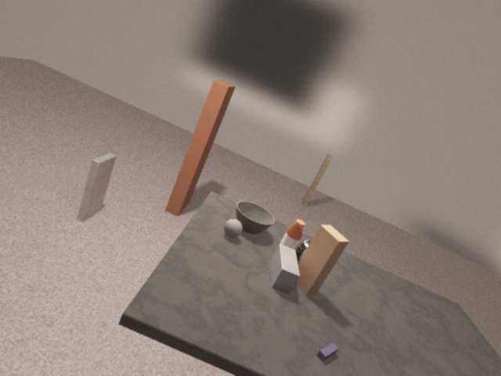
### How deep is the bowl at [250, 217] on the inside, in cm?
~6 centimetres

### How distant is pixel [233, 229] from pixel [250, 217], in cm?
~19 centimetres

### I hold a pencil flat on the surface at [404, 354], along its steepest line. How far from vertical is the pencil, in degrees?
~90°

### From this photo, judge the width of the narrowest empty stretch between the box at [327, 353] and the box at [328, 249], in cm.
~16 centimetres

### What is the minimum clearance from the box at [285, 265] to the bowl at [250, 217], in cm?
~10 centimetres

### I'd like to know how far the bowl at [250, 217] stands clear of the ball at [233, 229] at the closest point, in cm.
~3 centimetres

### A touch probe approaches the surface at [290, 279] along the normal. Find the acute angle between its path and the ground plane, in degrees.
~0°

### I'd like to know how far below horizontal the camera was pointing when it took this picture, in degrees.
~19°

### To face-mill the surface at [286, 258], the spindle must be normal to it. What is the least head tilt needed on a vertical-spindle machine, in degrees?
~0°

